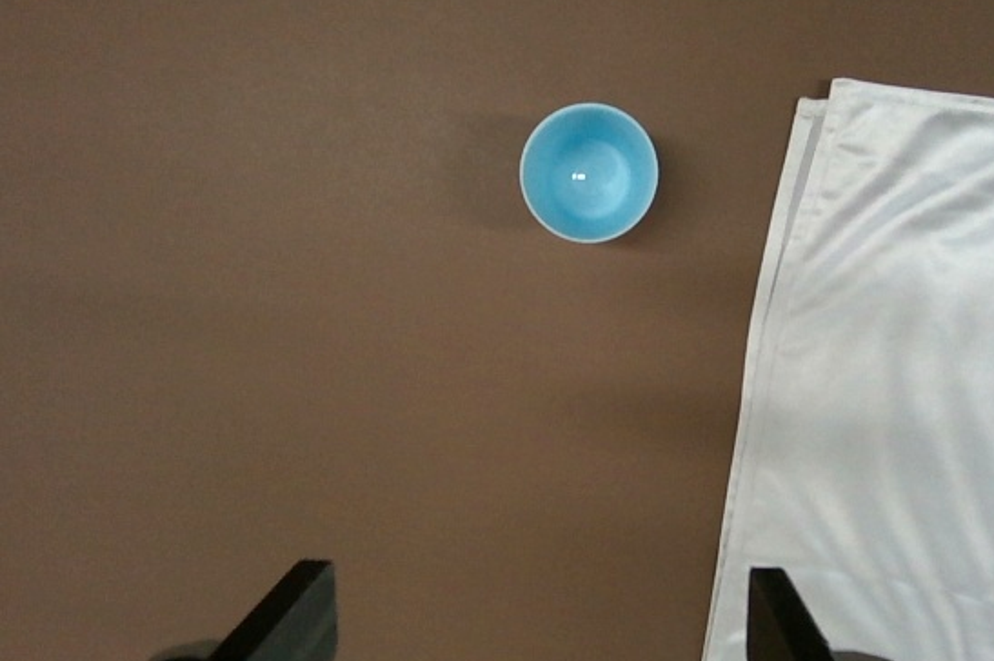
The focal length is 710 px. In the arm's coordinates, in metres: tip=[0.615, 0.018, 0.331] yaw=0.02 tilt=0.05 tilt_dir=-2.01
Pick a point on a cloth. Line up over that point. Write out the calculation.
Cloth: at (947, 469)
Going straight down, the gripper lands at: (584, 356)
Gap right in the picture ≈ 0.258 m
Gap up in the picture ≈ -0.086 m
Picture right, in the arm's axes = (cos(yaw), sin(yaw)) = (cos(0.02), sin(0.02)) = (1.000, 0.020)
Picture up, in the arm's axes = (-sin(yaw), cos(yaw)) = (-0.020, 1.000)
Move = gap right · picture right + gap up · picture up = 0.258 · (1.000, 0.020) + (-0.086) · (-0.020, 1.000) = (0.260, -0.081) m
New position = tip + move = (0.615, 0.018) + (0.260, -0.081) = (0.875, -0.063) m
Distance to move = √(0.260² + (-0.081)²) = 0.272 m
Lined up to begin with (within 0.02 m)? 0.272 ≥ 0.02, so no
